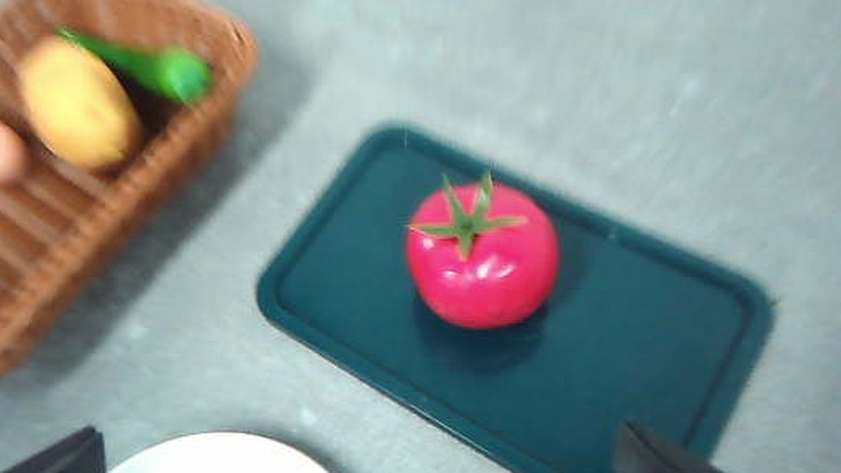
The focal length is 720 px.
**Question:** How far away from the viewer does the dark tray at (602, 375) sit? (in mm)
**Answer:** 394 millimeters.

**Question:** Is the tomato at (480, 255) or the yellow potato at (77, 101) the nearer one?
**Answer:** The tomato.

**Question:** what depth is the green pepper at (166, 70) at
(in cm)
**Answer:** 44 centimeters.

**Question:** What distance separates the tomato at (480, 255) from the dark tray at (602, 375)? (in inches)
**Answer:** 4 inches.

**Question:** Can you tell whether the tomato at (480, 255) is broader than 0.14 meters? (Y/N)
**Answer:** N.

